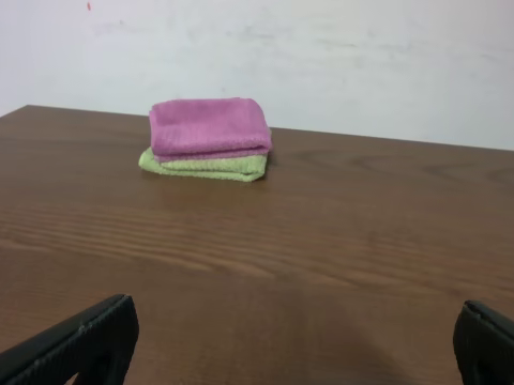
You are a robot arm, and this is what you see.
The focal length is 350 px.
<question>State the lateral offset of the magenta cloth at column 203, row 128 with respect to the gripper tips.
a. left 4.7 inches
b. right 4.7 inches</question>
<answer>a</answer>
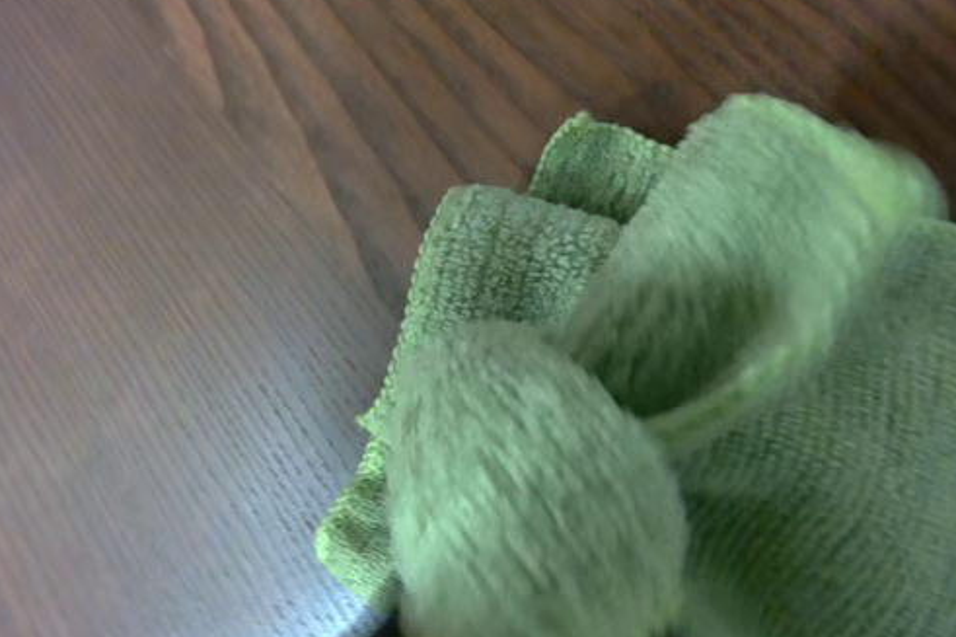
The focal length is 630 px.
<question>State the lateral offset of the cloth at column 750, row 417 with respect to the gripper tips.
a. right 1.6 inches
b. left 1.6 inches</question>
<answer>a</answer>
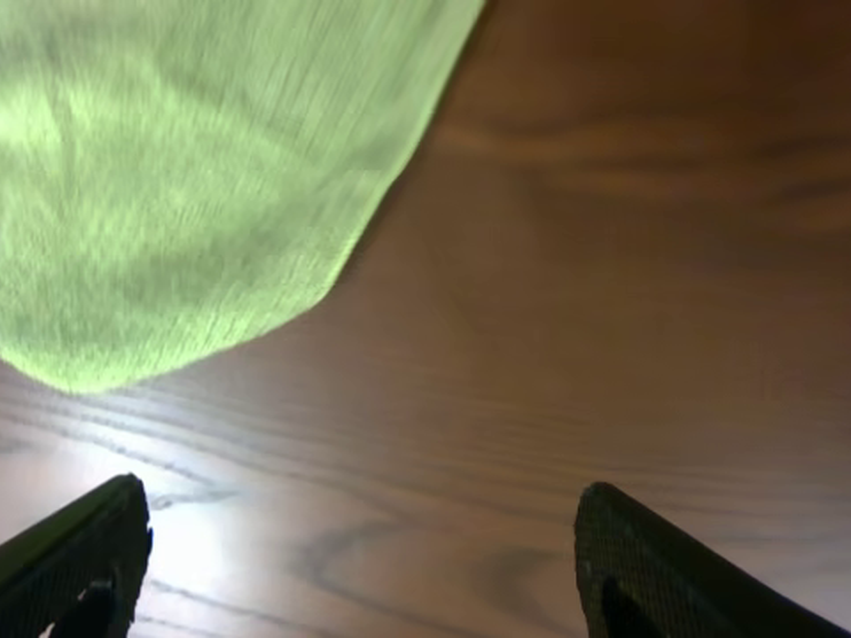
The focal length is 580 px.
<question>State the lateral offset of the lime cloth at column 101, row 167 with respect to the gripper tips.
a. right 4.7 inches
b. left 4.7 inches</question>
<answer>b</answer>
